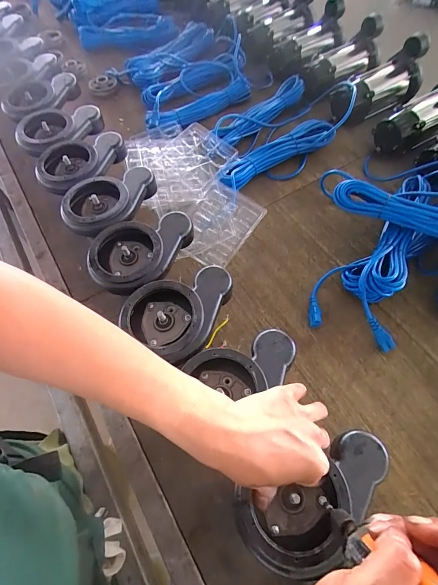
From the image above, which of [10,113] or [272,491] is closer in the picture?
[272,491]

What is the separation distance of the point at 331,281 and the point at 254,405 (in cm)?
44.1

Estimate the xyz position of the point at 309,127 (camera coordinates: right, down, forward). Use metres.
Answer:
(0.241, -0.441, 0.863)

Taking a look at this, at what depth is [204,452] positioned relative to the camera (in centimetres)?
25.5

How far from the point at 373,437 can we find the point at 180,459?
31.3 centimetres

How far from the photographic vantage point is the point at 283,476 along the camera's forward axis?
0.273 metres

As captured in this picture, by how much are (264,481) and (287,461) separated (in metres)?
0.025

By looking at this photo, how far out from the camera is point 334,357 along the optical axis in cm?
58.8

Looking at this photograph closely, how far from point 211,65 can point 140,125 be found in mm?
335

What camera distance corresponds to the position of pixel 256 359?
1.314ft

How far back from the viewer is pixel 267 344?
410 millimetres

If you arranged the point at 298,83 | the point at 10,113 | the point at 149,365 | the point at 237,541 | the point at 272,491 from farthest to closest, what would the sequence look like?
the point at 298,83 > the point at 10,113 > the point at 237,541 > the point at 272,491 > the point at 149,365

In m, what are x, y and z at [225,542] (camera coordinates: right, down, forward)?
(0.009, 0.353, 0.456)

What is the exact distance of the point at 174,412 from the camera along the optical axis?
25.0 cm

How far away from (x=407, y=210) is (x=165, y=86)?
819 millimetres

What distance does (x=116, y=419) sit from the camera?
21.63 inches

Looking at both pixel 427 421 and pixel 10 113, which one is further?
pixel 10 113

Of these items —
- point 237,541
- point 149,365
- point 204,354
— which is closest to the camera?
point 149,365

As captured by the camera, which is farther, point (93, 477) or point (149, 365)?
point (93, 477)

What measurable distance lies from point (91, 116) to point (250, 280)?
48.6 cm

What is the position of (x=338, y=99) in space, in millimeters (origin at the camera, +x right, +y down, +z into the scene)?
(342, -550, 925)

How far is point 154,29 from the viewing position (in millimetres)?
1262

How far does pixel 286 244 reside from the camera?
71.8 cm
